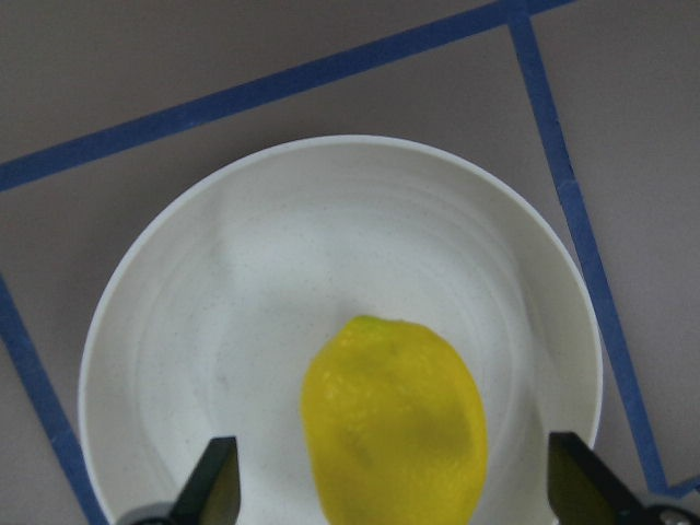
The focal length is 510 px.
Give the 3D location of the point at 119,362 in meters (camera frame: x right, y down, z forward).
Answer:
(-0.086, 0.037, 0.188)

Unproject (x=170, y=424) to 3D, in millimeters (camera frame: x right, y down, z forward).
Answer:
(-72, 64, 202)

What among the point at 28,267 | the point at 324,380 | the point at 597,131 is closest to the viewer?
the point at 324,380

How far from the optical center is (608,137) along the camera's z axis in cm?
21.8

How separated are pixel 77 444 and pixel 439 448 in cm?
14.6

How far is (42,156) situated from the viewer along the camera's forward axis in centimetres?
19.2

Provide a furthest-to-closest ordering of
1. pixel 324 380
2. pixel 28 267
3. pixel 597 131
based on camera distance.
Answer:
pixel 597 131
pixel 28 267
pixel 324 380

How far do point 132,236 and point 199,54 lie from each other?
0.247ft

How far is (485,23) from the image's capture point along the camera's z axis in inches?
8.16

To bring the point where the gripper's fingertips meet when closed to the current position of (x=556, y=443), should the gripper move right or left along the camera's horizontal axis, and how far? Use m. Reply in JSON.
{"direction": "right", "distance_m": 0.044}

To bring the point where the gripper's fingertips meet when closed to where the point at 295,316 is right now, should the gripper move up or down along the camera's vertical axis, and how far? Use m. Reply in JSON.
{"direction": "up", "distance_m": 0.036}

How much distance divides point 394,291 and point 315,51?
0.330ft

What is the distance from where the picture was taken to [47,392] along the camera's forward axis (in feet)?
0.660

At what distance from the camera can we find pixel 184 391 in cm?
20.2

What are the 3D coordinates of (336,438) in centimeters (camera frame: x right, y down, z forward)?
(-0.5, 5.8, 16.8)

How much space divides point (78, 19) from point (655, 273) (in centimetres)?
26.0

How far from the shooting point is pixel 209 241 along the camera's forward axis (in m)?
0.194

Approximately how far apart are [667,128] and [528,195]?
2.72 inches

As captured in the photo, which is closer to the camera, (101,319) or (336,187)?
(101,319)

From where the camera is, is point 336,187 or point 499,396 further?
point 499,396

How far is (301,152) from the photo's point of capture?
7.13 inches

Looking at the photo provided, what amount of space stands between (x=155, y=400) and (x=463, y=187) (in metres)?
0.145

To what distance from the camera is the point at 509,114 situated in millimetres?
212

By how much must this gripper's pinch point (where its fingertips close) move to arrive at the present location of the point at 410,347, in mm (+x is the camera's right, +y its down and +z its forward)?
(8, -29, 10)

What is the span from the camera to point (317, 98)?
20.2cm

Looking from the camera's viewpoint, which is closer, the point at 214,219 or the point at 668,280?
the point at 214,219

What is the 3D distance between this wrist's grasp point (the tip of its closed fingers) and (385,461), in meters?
0.006
